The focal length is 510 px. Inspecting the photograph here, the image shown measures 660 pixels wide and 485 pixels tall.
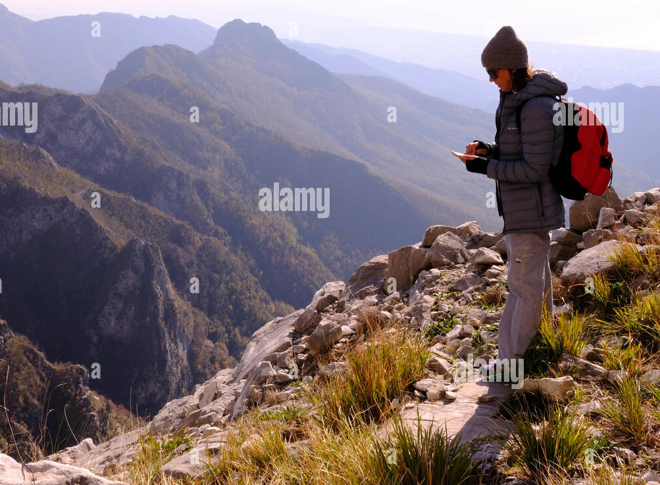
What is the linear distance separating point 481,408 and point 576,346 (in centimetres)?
123

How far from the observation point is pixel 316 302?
35.6ft

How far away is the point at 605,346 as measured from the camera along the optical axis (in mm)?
4976

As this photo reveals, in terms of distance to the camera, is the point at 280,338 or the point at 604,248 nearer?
the point at 604,248

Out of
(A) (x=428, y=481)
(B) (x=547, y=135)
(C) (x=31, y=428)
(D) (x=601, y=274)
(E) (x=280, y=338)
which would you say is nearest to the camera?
(A) (x=428, y=481)

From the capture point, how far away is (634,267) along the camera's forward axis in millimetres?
6295

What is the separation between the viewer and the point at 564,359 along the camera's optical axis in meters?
5.00

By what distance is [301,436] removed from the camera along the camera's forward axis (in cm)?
478

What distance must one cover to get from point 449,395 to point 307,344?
3.41 meters

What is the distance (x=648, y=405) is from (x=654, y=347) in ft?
3.95

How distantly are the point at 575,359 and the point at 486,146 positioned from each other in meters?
2.14

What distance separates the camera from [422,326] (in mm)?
6864

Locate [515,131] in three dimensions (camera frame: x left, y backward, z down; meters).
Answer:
(-1.61, -4.55, -0.97)

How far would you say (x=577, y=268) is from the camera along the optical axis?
666 cm

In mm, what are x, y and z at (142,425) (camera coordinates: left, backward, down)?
(2628, -7022, 2566)

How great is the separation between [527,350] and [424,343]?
121 centimetres

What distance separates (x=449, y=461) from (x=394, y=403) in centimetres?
135

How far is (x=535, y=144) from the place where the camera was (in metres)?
4.34

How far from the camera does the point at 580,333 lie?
518 cm

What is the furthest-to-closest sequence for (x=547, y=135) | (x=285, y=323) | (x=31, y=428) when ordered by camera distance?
(x=31, y=428), (x=285, y=323), (x=547, y=135)

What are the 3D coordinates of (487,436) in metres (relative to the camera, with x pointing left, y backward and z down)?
(-1.16, -3.91, 1.44)

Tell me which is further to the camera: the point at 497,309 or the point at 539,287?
the point at 497,309

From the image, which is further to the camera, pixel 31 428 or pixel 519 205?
pixel 31 428
